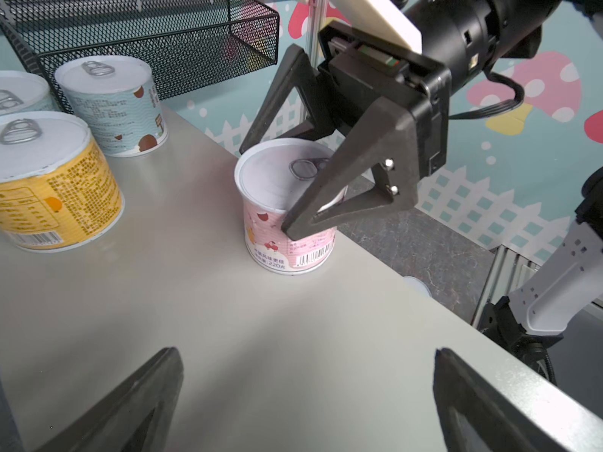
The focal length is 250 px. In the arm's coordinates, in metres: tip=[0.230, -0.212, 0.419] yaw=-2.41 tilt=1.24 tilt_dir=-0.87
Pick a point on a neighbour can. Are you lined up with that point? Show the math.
Neighbour can: pixel (16, 93)
Where the gripper would land if lowered vertically: (293, 404)
Error right in the picture ≈ -0.222 m
Error up in the picture ≈ 0.176 m
Picture right, in the arm's axes = (cos(yaw), sin(yaw)) = (cos(-2.41), sin(-2.41)) = (-0.744, -0.668)
Picture up, in the arm's axes = (-sin(yaw), cos(yaw)) = (0.668, -0.744)
Move = error right · picture right + error up · picture up = -0.222 · (-0.744, -0.668) + 0.176 · (0.668, -0.744) = (0.283, 0.017) m
New position = tip + move = (0.230, -0.212) + (0.283, 0.017) = (0.513, -0.195) m
Length of the move = √(0.283² + 0.017²) = 0.284 m
Lined up (within 0.02 m)? 0.284 ≥ 0.02, so no
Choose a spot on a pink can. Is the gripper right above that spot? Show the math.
Pink can: pixel (275, 171)
Where the gripper would land if lowered vertically: (293, 404)
Error right in the picture ≈ -0.017 m
Error up in the picture ≈ 0.111 m
Picture right, in the arm's axes = (cos(yaw), sin(yaw)) = (cos(-2.41), sin(-2.41)) = (-0.744, -0.668)
Picture up, in the arm's axes = (-sin(yaw), cos(yaw)) = (0.668, -0.744)
Move = error right · picture right + error up · picture up = -0.017 · (-0.744, -0.668) + 0.111 · (0.668, -0.744) = (0.087, -0.071) m
New position = tip + move = (0.230, -0.212) + (0.087, -0.071) = (0.317, -0.283) m
Length of the move = √(0.087² + (-0.071)²) = 0.112 m
Lined up (within 0.02 m)? 0.112 ≥ 0.02, so no
